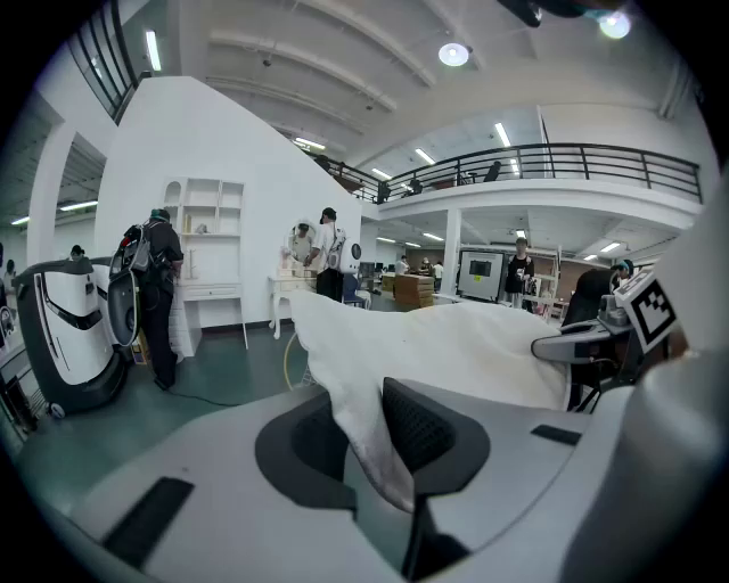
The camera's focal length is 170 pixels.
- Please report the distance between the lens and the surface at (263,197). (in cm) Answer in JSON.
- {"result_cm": 187.6}
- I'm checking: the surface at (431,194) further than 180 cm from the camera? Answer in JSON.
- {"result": true}
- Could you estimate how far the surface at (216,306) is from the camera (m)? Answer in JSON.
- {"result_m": 1.800}
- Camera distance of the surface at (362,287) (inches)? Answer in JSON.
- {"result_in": 239.1}
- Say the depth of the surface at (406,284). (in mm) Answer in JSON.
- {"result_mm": 4298}
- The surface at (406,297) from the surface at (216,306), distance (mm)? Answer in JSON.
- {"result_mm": 3870}
